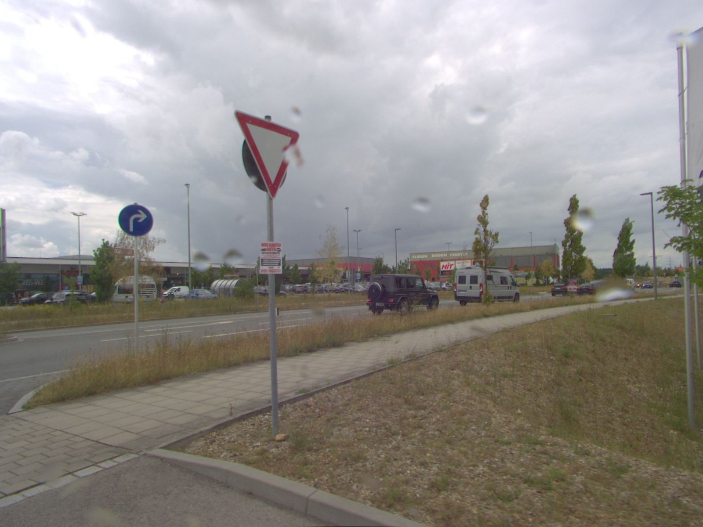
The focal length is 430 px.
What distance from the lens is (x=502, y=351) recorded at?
849 centimetres

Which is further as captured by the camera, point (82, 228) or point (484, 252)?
point (484, 252)

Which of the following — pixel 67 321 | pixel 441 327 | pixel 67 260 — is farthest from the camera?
pixel 67 260

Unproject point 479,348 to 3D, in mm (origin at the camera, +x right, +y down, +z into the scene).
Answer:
(2601, 1669, 8767)

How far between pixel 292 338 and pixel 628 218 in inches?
1510

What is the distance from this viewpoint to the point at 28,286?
65.4 meters

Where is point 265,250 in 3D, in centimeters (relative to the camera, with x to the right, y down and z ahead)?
(-1221, -178, 6098)

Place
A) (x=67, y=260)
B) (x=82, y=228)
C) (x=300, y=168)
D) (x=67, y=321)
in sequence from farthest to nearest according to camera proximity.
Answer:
(x=67, y=260)
(x=67, y=321)
(x=82, y=228)
(x=300, y=168)

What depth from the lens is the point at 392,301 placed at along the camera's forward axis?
66.8 ft

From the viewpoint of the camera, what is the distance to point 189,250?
38.2 m

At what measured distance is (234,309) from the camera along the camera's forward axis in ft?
84.4

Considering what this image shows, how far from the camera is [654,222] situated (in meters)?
29.5

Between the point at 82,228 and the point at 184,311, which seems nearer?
the point at 82,228

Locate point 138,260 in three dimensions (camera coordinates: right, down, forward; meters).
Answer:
(-13.74, -0.19, 27.78)

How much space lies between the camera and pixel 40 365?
8792 mm

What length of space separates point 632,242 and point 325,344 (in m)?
37.1

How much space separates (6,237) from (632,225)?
43334mm

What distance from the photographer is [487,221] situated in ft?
70.5

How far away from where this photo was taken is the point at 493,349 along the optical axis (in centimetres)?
851

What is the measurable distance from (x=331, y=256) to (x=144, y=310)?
22116 millimetres

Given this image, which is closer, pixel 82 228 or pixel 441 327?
pixel 82 228

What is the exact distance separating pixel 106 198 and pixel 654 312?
26611 millimetres

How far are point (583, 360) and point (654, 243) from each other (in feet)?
81.9
